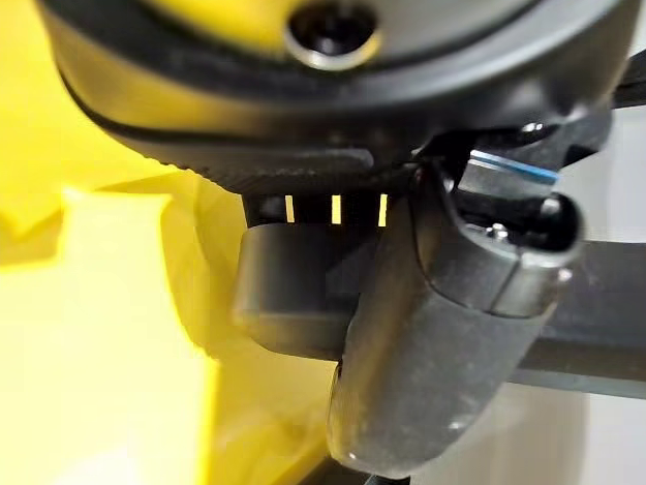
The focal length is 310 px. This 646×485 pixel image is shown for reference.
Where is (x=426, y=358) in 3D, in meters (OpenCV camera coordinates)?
(0.020, 0.022, 0.059)

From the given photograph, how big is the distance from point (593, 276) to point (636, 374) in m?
0.026

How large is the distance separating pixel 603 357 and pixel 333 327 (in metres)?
0.066

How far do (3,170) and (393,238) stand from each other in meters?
0.104

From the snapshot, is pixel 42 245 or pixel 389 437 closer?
pixel 389 437

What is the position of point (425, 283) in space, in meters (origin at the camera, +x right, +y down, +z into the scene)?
(0.018, 0.007, 0.054)

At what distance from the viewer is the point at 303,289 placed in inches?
3.28

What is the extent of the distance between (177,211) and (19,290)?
0.054 meters

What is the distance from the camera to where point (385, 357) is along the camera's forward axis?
63 mm

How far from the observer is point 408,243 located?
57mm

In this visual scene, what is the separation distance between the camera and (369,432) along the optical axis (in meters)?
0.073

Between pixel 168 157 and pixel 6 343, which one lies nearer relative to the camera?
pixel 168 157

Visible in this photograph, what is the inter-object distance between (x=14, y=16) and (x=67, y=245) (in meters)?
0.065

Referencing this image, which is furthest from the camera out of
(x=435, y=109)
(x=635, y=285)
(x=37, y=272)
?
(x=37, y=272)

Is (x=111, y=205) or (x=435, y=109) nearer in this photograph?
(x=435, y=109)

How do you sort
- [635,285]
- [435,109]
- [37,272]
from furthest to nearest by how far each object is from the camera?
[37,272] → [635,285] → [435,109]

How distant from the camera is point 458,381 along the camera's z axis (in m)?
0.060

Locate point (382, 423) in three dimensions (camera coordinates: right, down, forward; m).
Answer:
(0.014, 0.042, 0.070)

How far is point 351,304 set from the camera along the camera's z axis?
0.261ft

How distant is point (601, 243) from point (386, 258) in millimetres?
56

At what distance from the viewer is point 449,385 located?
61 mm

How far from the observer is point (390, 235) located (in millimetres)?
64

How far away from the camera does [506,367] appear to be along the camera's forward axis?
58 millimetres
